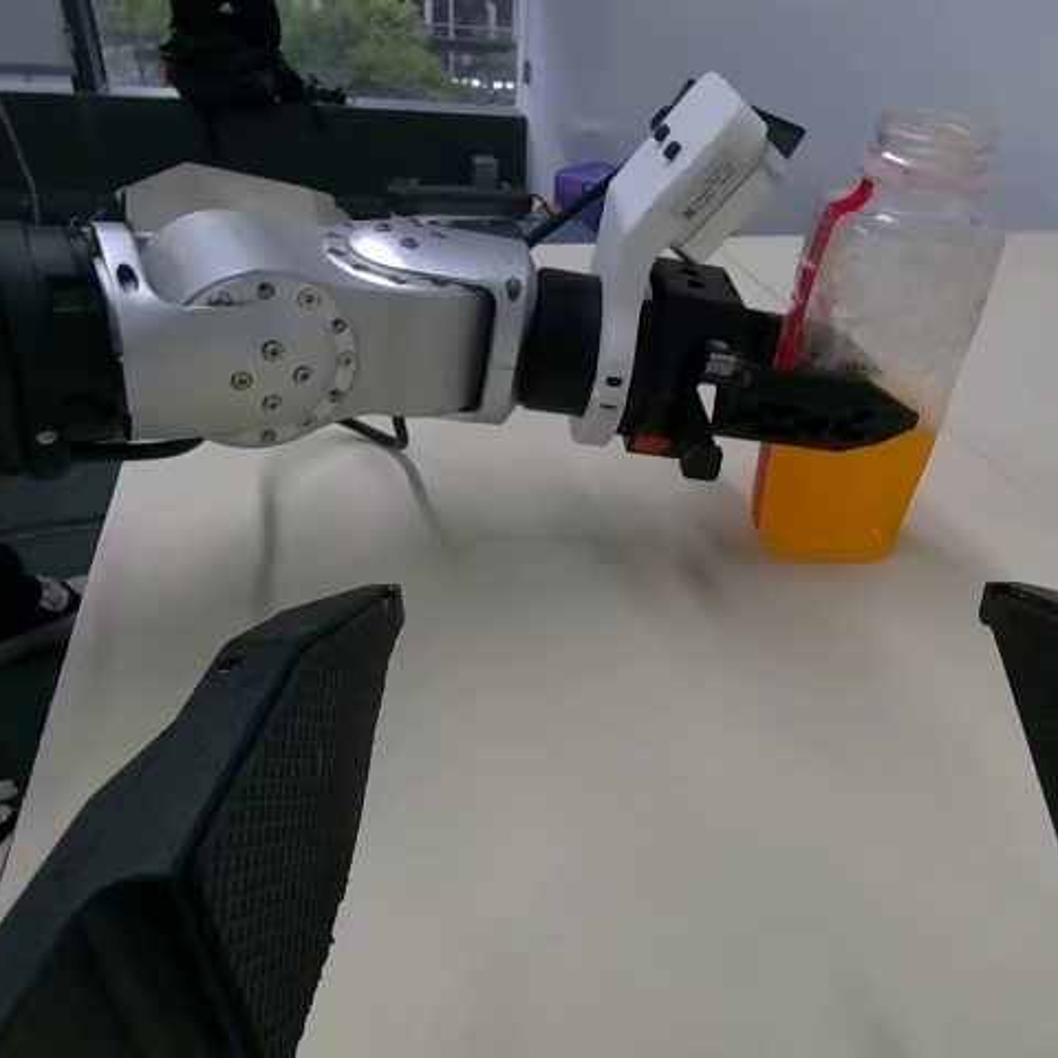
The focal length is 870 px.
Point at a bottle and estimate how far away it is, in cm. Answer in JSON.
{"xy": [904, 252], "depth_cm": 26.8}
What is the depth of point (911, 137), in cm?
26.3
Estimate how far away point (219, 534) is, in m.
0.32
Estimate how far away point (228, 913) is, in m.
0.06
